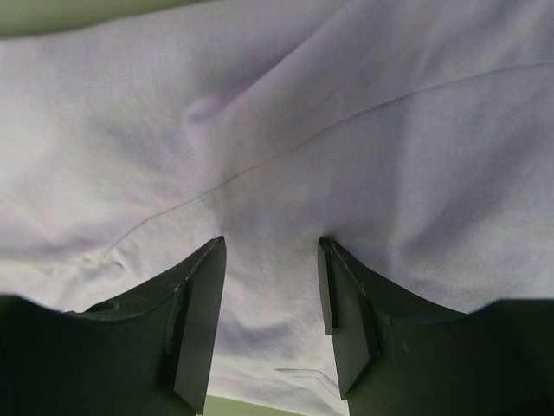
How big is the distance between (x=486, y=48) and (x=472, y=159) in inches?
1.36

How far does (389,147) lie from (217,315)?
0.297 ft

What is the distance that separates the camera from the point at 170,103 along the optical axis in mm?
133

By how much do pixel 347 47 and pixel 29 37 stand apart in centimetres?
12.8

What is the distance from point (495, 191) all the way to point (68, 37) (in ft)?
0.562

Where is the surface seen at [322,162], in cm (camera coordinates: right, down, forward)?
(1.7, -1.7, 13.2)

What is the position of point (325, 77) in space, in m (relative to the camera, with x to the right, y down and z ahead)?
(0.016, -0.044, 0.115)

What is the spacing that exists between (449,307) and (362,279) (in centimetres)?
7.1

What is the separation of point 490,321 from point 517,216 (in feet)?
0.335

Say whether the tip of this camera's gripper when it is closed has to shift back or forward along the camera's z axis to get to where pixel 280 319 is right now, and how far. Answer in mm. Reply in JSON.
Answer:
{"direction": "forward", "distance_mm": 19}

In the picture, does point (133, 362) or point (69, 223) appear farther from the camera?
point (69, 223)

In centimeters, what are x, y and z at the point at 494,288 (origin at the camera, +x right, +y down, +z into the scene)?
(8.6, 3.2, 13.4)

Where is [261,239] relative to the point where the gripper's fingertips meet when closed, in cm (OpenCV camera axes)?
(-0.5, -0.4, 0.1)

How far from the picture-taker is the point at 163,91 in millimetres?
130

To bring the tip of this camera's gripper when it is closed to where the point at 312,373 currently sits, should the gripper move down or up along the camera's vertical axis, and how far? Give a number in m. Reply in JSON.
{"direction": "down", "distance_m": 0.073}

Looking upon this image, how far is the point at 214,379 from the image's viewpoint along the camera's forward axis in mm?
213

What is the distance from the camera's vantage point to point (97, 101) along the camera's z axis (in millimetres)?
138

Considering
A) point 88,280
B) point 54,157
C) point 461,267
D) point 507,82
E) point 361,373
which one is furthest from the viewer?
point 88,280

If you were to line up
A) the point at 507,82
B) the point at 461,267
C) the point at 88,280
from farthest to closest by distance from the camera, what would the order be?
the point at 88,280
the point at 461,267
the point at 507,82

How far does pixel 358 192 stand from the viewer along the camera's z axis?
0.428ft

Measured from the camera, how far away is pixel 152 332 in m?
0.066

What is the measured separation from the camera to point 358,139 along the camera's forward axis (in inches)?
4.91

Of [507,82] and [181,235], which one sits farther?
[181,235]

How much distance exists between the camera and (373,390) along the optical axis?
7.4 centimetres

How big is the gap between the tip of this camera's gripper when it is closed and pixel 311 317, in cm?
4.3

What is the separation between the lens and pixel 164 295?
3.28 inches
